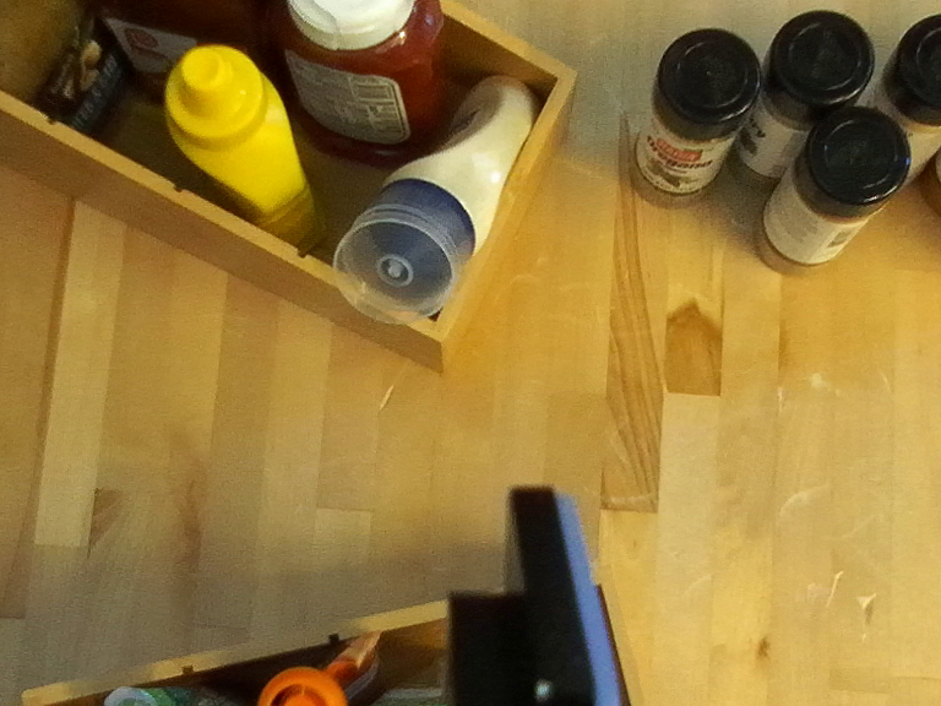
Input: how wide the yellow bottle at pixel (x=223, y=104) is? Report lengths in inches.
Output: around 1.6 inches
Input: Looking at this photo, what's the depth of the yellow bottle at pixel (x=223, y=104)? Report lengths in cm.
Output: around 51.6 centimeters
